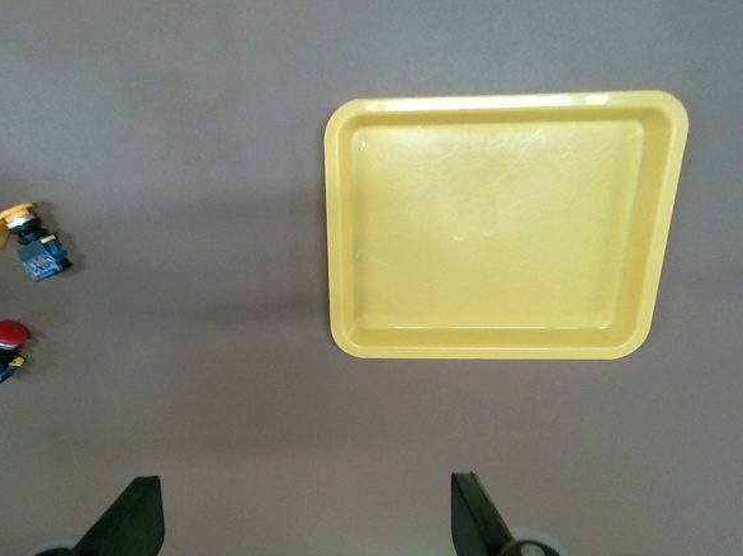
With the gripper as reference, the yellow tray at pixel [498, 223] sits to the right.
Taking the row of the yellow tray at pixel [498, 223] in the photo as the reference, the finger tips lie below it.
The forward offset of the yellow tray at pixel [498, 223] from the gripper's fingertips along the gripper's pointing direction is 35 cm.
